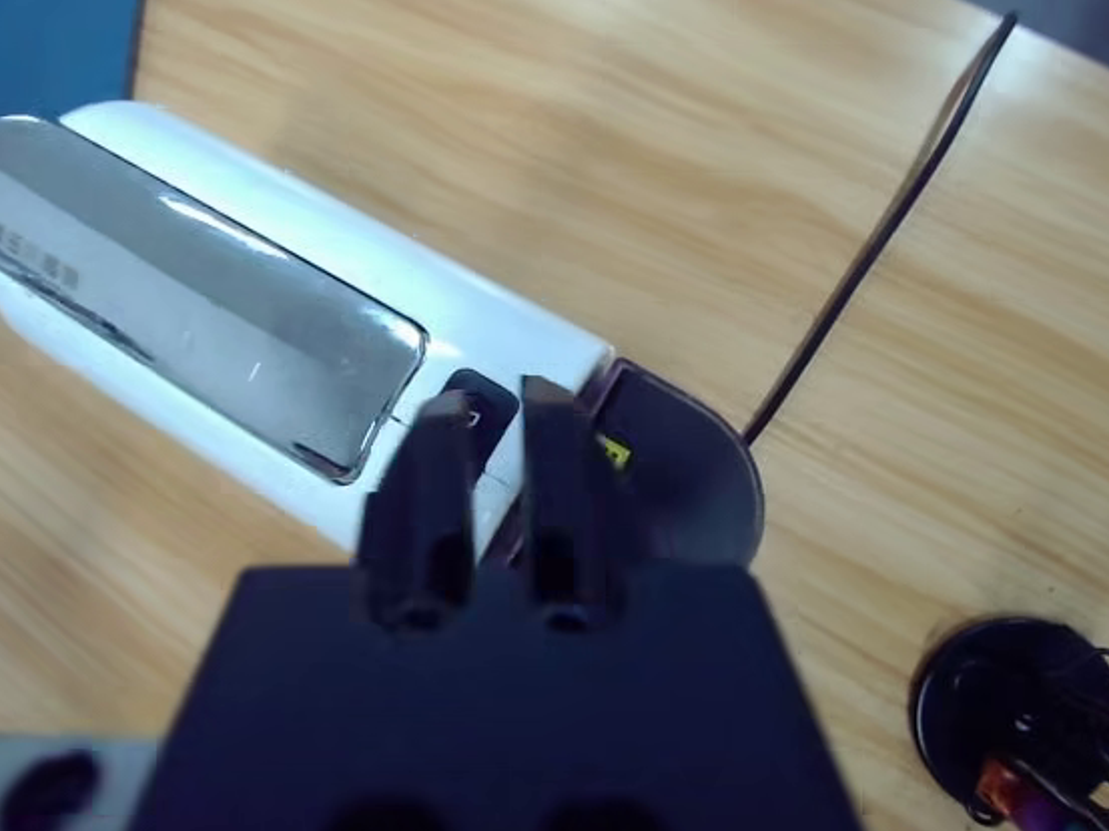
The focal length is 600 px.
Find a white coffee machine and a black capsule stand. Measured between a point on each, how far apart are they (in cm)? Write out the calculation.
White coffee machine: pixel (237, 340), depth ~ 16.8 cm
Black capsule stand: pixel (1017, 719), depth ~ 31.1 cm
Difference across the image ~ 39.7 cm
Depth difference = 31.1 - 16.8 = 14.3 cm
Straight-line distance = sqrt(difference across the image**2 + depth difference**2) = sqrt(39.7**2 + 14.3**2) = 42.2 cm
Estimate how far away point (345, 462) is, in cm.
16.4
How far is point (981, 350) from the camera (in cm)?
33.4
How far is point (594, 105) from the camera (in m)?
0.381
